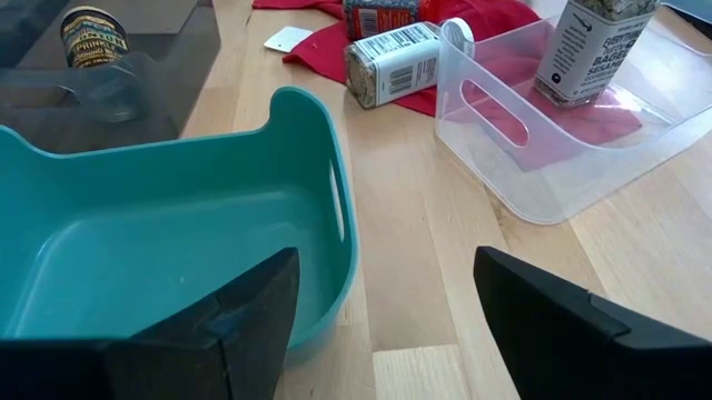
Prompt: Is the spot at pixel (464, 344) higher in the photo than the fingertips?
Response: no

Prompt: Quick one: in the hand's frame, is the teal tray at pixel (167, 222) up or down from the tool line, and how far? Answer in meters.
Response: down: 0.044 m

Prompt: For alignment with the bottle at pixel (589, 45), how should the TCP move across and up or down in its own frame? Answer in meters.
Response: right: 0.157 m; up: 0.070 m

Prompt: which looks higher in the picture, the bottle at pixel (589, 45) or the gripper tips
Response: the bottle at pixel (589, 45)

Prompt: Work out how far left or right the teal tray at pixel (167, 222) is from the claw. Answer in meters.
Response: left: 0.139 m

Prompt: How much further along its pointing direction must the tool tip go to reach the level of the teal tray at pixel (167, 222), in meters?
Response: 0.127 m

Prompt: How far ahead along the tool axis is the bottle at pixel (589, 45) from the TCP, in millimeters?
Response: 184 mm

